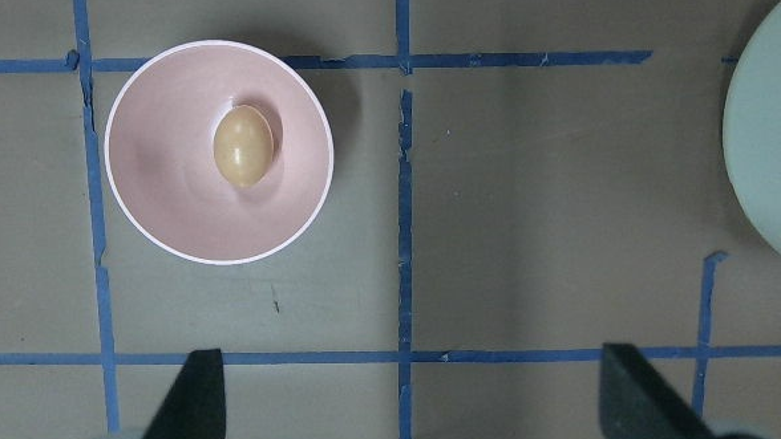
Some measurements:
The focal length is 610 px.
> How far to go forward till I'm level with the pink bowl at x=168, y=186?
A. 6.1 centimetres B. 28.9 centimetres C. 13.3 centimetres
B
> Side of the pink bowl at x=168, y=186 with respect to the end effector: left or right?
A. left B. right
A
